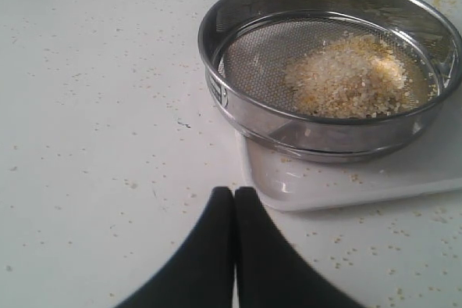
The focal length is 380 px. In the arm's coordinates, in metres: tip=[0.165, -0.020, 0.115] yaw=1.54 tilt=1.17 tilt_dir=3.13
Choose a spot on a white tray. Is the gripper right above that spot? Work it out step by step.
White tray: at (439, 162)
Going straight down, the gripper lands: below the image
Offset right in the image ≈ 0.149 m
Offset up in the image ≈ 0.117 m
Image right, in the arm's axes = (cos(yaw), sin(yaw)) = (cos(1.54), sin(1.54)) = (0.031, 1.000)
Image up, in the arm's axes = (-sin(yaw), cos(yaw)) = (-1.000, 0.031)
Move = offset right * image right + offset up * image up = 0.149 * (0.031, 1.000) + 0.117 * (-1.000, 0.031) = (-0.112, 0.153) m
New position = tip + move = (0.165, -0.020) + (-0.112, 0.153) = (0.053, 0.133) m
Distance to move = sqrt((-0.112)^2 + 0.153^2) = 0.190 m
Lined up (within 0.02 m)? 0.190 >= 0.02, so no
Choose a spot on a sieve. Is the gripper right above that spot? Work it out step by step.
Sieve: at (272, 22)
Going straight down, the gripper lands: below the image
Offset right in the image ≈ 0.040 m
Offset up in the image ≈ 0.286 m
Image right, in the arm's axes = (cos(yaw), sin(yaw)) = (cos(1.54), sin(1.54)) = (0.031, 1.000)
Image up, in the arm's axes = (-sin(yaw), cos(yaw)) = (-1.000, 0.031)
Move = offset right * image right + offset up * image up = 0.040 * (0.031, 1.000) + 0.286 * (-1.000, 0.031) = (-0.285, 0.049) m
New position = tip + move = (0.165, -0.020) + (-0.285, 0.049) = (-0.120, 0.029) m
Distance to move = sqrt((-0.285)^2 + 0.049^2) = 0.289 m
Lined up (within 0.02 m)? 0.289 >= 0.02, so no
